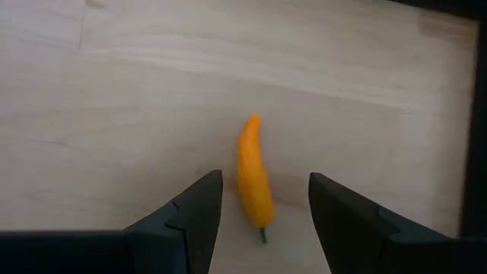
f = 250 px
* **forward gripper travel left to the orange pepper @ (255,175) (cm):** 0.8
